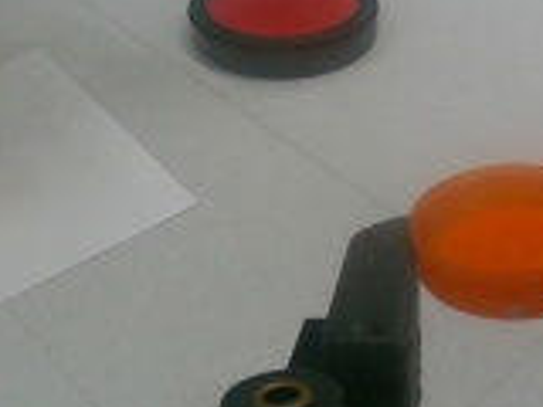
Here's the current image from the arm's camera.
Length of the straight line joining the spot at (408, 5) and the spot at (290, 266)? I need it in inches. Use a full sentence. Going straight from the spot at (408, 5) to the spot at (290, 266) covers 5.8 in.
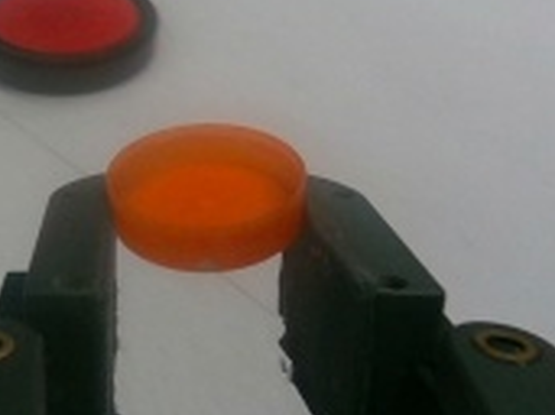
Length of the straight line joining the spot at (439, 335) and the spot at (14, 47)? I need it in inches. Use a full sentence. Going straight from the spot at (439, 335) to the spot at (14, 47) covers 7.7 in.
